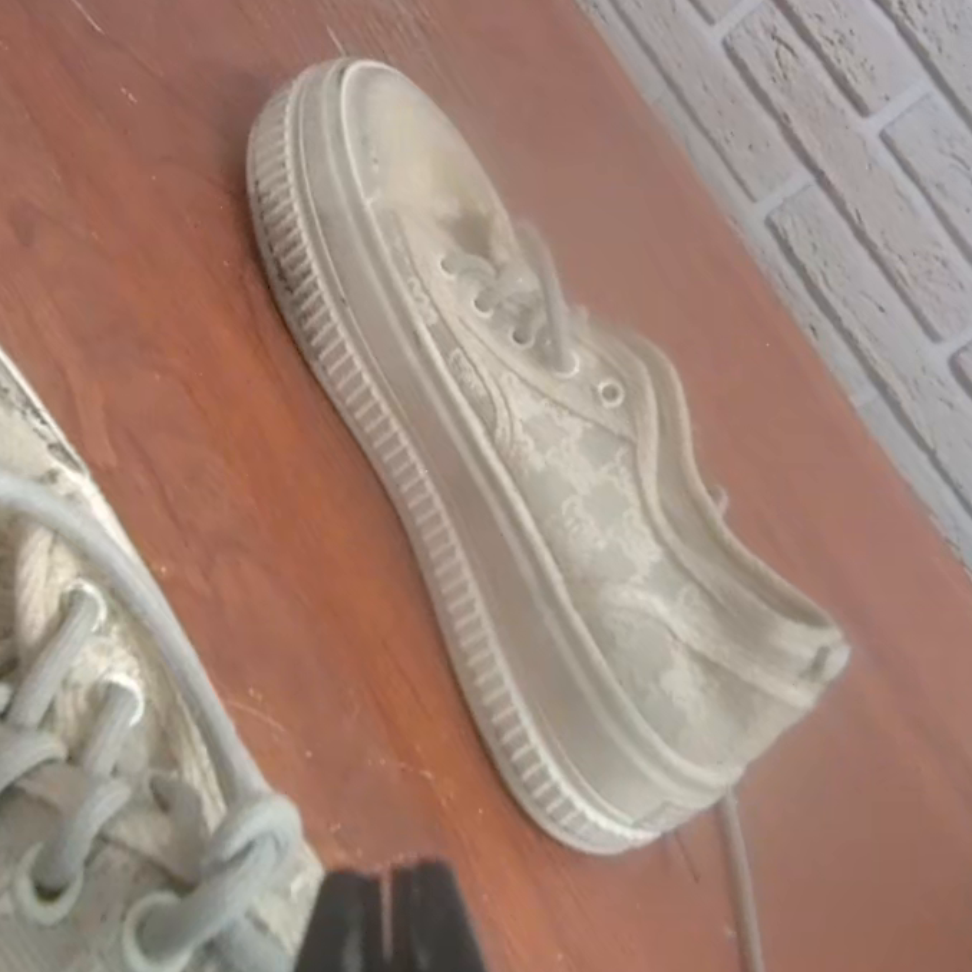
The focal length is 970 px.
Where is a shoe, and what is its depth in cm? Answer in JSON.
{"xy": [637, 650], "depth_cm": 24.0}
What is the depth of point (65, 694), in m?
0.146
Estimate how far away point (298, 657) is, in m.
0.242
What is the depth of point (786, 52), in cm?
68.0
